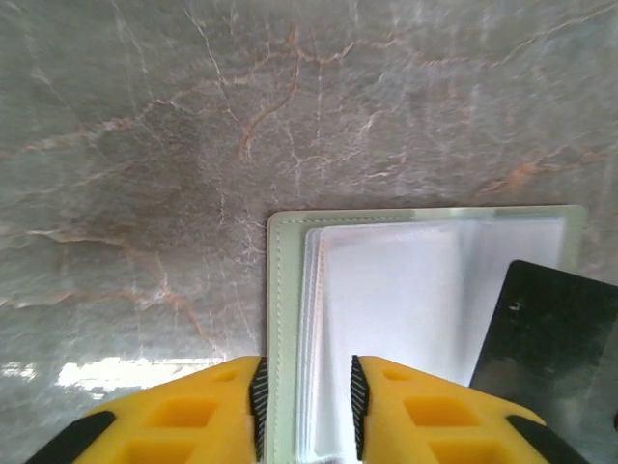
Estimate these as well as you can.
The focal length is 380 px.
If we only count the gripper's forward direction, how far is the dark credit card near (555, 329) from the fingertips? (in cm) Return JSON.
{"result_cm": 2.9}
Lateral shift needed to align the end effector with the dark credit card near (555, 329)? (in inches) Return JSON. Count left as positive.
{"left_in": -3.2}
